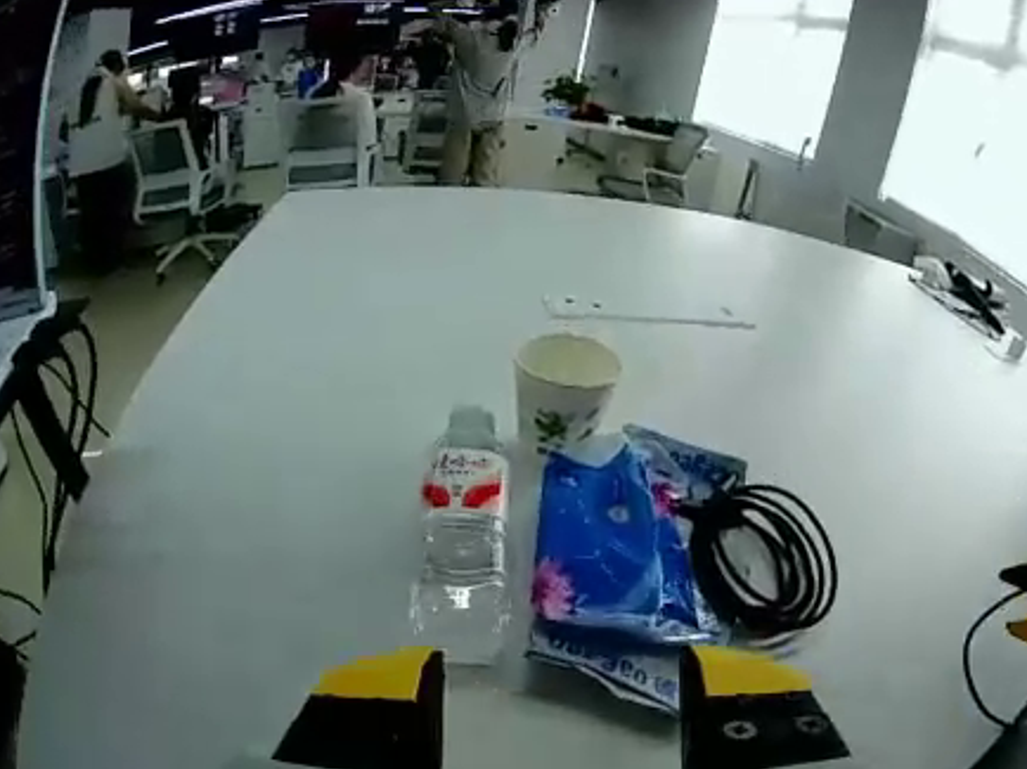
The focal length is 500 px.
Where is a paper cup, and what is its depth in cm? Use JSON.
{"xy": [564, 372], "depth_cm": 34.6}
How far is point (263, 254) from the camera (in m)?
0.61
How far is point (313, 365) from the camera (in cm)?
42.1
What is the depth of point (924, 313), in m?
0.96
